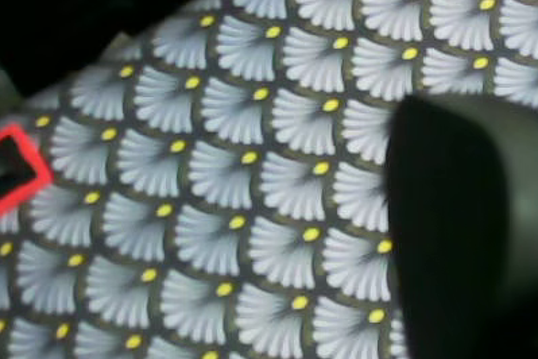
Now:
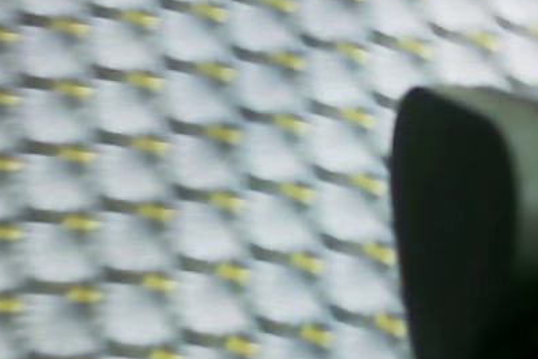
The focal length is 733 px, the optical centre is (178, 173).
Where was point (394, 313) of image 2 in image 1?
out of view
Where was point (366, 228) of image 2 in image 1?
out of view
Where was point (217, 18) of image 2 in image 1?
out of view
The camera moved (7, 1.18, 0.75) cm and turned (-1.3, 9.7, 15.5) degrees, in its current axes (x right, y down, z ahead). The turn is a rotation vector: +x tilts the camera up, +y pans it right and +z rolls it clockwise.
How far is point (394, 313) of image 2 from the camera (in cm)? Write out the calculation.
In image 1: out of view, so can't triangulate
Depth by eye: about 27.8 cm
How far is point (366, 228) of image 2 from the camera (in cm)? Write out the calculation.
In image 1: out of view, so can't triangulate
Depth by eye: about 28.5 cm
